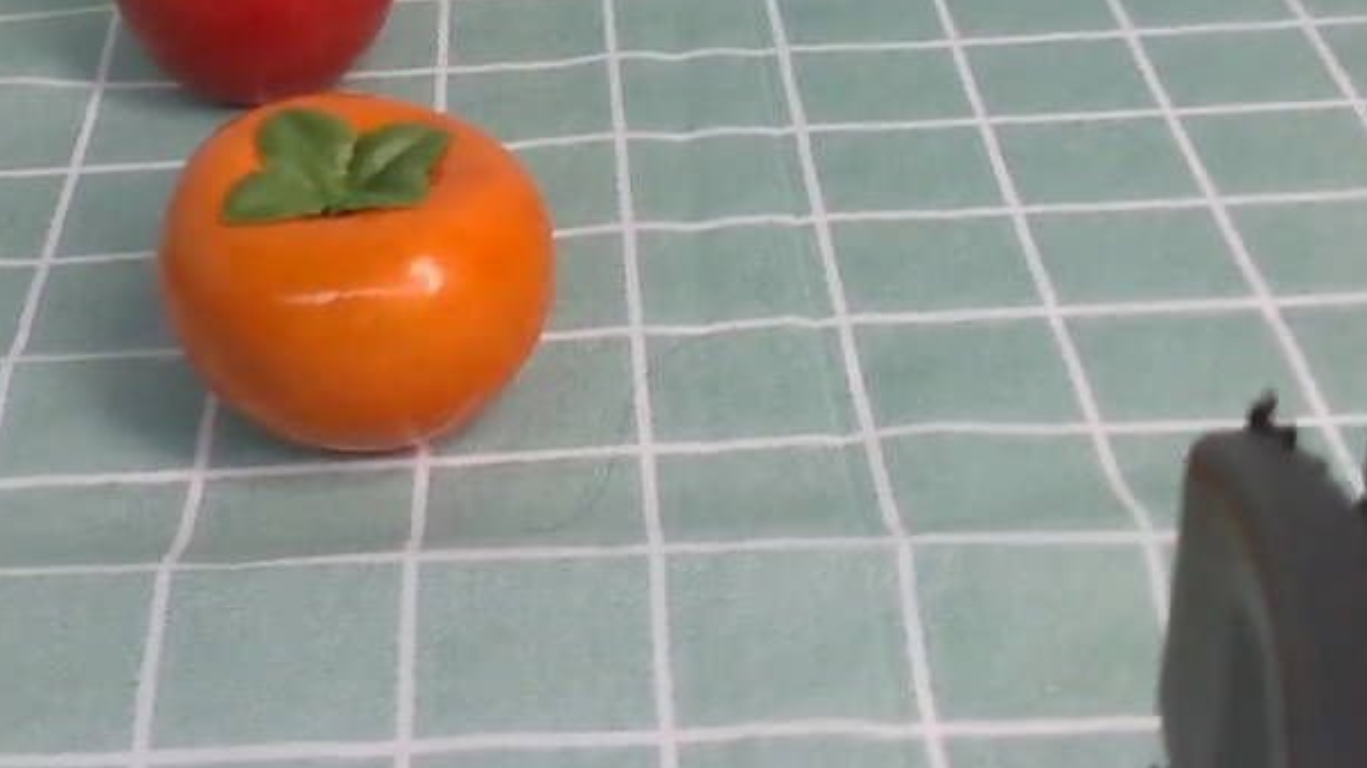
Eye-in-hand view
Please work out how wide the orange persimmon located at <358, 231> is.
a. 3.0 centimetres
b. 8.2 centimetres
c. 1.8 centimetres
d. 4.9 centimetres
b
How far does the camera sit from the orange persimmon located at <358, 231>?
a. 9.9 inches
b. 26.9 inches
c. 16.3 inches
c
